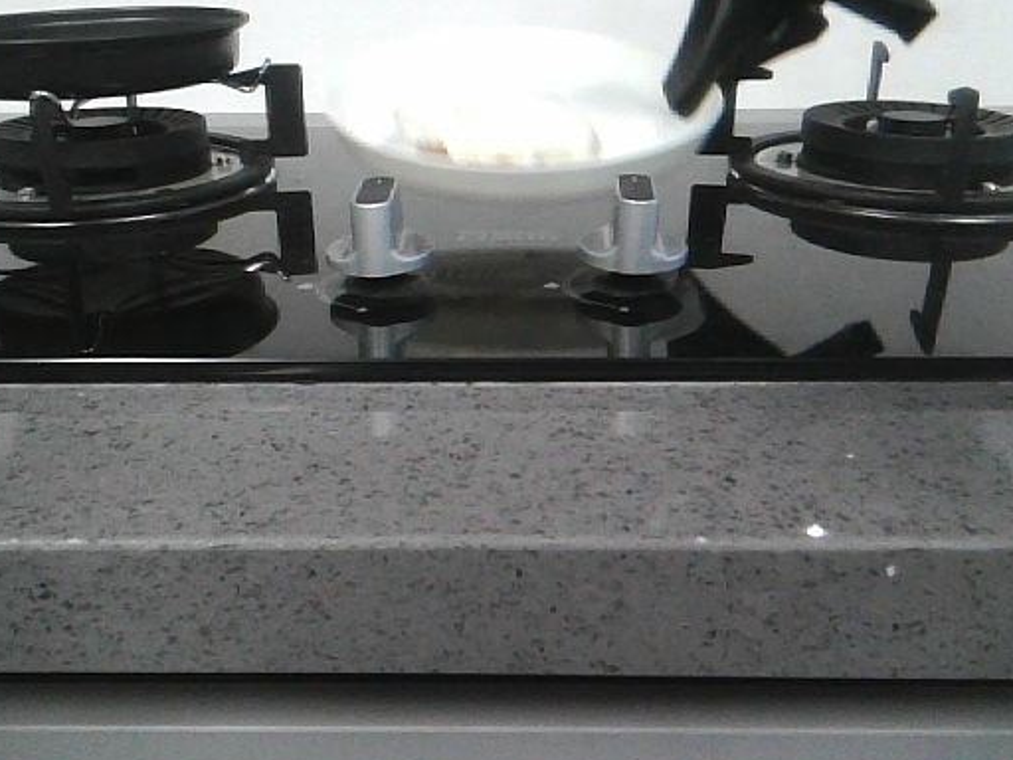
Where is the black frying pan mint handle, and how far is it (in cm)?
(105, 50), 43.4 cm
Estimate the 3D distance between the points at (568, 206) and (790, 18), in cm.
38.6
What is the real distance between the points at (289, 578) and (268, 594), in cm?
0.7
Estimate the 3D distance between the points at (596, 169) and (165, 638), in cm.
24.1
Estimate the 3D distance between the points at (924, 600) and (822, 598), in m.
0.03
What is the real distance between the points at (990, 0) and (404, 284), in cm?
62.5
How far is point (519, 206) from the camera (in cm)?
81.5
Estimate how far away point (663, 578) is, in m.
0.23
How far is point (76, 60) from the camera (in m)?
0.43
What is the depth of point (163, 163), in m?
0.49
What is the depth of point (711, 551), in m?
0.23
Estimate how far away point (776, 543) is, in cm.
23.1
